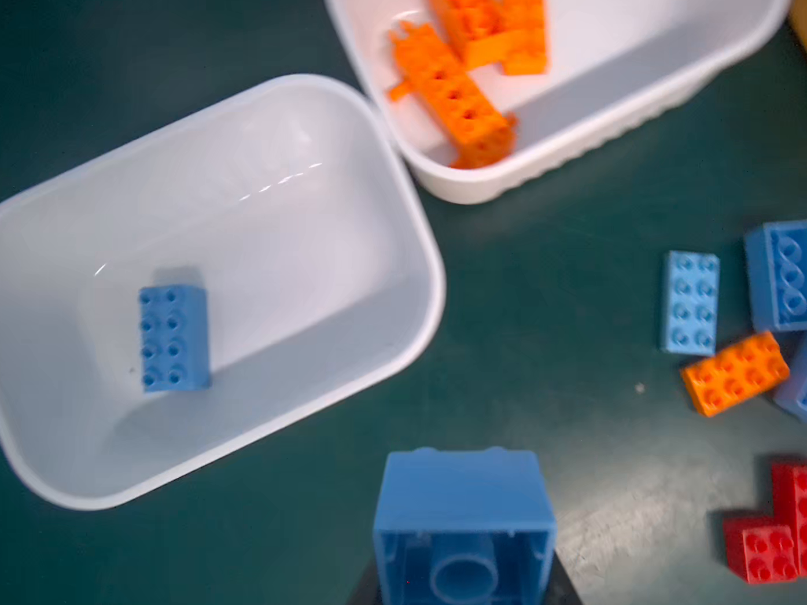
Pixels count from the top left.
Excluding the object nearer the right edge of the view, which one remains, the blue lego at pixel (467,524) or the orange brick at pixel (748,368)?
the blue lego
If the blue brick at pixel (783,247) and the blue lego at pixel (467,524) traded places, would the blue lego at pixel (467,524) end up to the left or right of the blue brick at pixel (783,247)?
right
If a background remover erased everything farther away than the nearer of the blue lego at pixel (467,524) and the orange brick at pixel (748,368), would the blue lego at pixel (467,524) survive?
yes
